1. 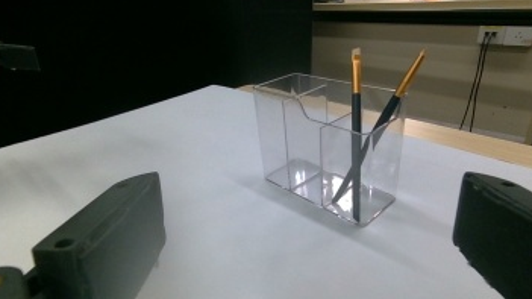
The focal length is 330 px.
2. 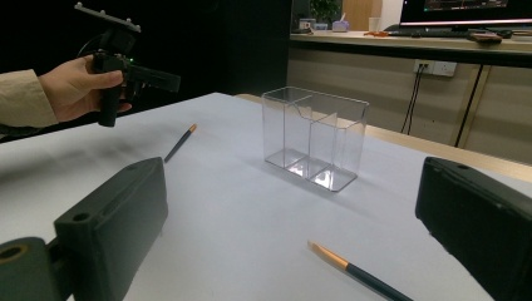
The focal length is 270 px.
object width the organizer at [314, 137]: 0.14 m
